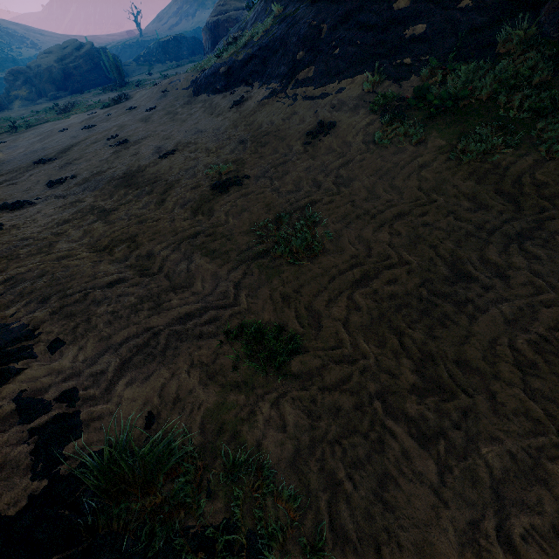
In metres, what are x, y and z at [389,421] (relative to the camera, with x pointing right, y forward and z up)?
(0.76, 1.93, -0.98)

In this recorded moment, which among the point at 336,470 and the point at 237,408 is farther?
the point at 237,408

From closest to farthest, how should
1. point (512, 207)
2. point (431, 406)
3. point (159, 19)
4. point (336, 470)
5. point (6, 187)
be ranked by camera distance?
point (336, 470) → point (431, 406) → point (512, 207) → point (6, 187) → point (159, 19)

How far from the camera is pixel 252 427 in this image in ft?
6.18

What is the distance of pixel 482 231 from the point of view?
3367 mm

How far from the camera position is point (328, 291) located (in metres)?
3.10

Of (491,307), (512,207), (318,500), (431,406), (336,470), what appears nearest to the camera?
(318,500)

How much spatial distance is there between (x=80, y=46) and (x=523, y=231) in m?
53.1

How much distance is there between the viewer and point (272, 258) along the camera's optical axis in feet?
12.2

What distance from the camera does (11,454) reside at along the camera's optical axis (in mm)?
1639

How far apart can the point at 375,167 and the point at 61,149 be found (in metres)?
12.9

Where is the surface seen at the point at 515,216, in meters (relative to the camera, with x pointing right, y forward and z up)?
(2.90, 3.43, 0.78)

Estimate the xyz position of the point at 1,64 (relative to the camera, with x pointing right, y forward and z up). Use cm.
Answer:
(-5549, 5575, 4294)

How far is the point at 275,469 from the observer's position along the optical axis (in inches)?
66.9

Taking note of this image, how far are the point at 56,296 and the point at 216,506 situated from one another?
3163mm

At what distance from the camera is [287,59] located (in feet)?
31.1

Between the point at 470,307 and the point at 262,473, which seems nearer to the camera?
the point at 262,473

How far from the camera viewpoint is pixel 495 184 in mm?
3861

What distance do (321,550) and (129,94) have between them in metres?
25.9

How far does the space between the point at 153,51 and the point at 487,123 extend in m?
57.6

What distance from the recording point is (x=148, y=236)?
15.5 ft

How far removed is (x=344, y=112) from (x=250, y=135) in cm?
262

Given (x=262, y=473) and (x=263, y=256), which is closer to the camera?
(x=262, y=473)
